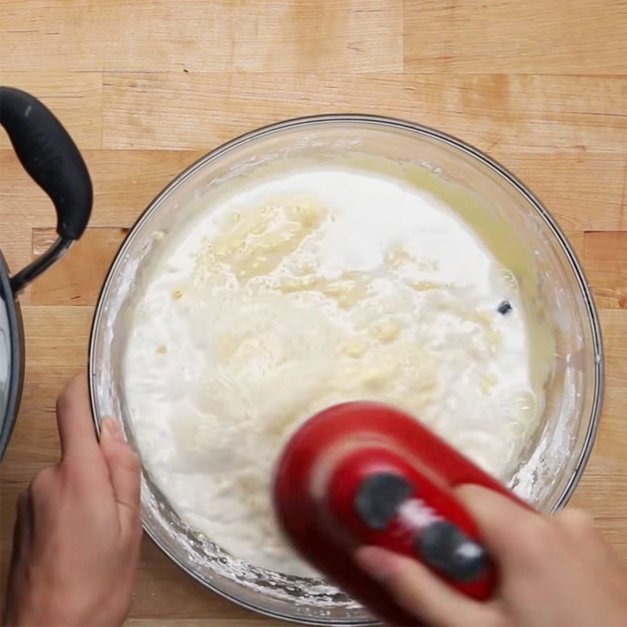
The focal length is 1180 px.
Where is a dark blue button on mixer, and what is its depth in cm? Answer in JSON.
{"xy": [451, 551], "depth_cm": 52.7}
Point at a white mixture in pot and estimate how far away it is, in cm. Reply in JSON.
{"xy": [316, 342], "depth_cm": 67.8}
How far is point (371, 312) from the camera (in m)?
0.683
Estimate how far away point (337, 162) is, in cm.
70.8
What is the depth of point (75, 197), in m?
0.600
